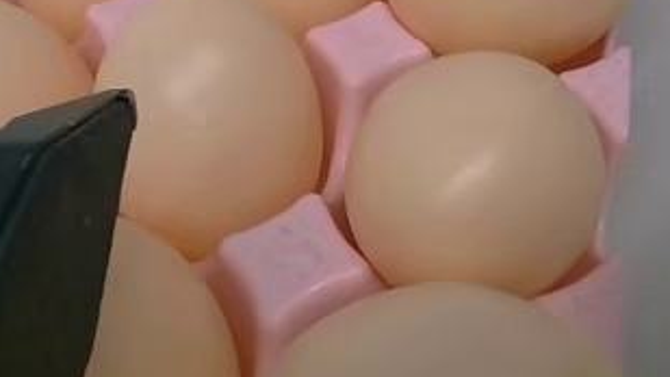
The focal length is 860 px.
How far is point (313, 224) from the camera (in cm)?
12.5
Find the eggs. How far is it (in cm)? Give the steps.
Position in the image: (482, 165)
Endpoints: (351, 160), (605, 183)
Apparent size = √((605 - 351)² + (183 - 160)²) = 255 px
True size ≈ 3.8 cm
Depth = focal length × true size / apparent size = 860 × 3.8 / 255 = 12.8 cm
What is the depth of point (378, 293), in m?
0.121
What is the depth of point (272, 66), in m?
0.138
